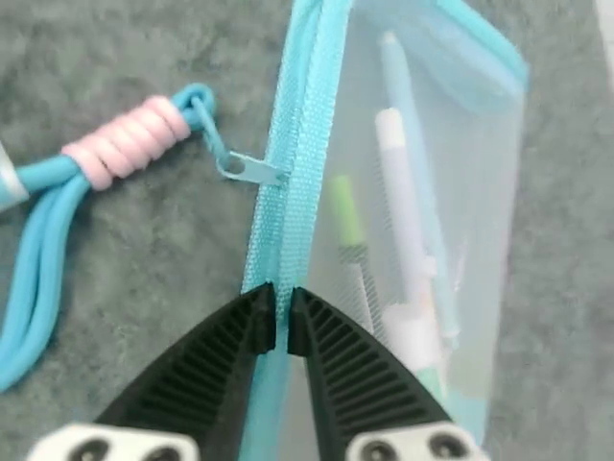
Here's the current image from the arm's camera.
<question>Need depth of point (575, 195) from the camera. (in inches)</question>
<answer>approximately 10.9 in</answer>
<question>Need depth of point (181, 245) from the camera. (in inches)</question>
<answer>approximately 5.8 in</answer>
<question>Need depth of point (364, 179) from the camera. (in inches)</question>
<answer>approximately 7.1 in</answer>
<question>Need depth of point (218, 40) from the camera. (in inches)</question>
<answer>approximately 6.0 in</answer>
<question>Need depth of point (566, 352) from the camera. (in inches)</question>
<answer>approximately 10.7 in</answer>
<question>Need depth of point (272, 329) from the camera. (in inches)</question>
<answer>approximately 4.8 in</answer>
